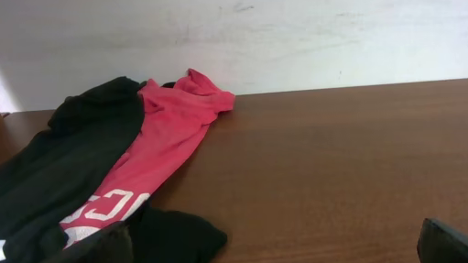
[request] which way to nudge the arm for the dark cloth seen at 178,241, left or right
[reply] left
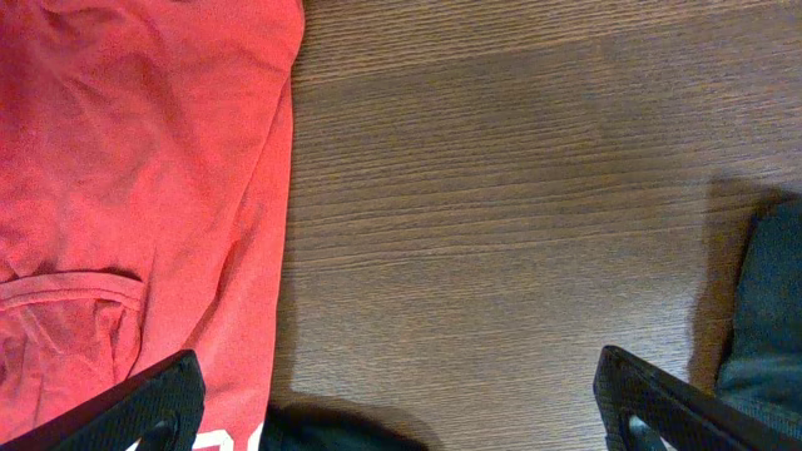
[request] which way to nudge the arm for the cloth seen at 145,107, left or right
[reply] left
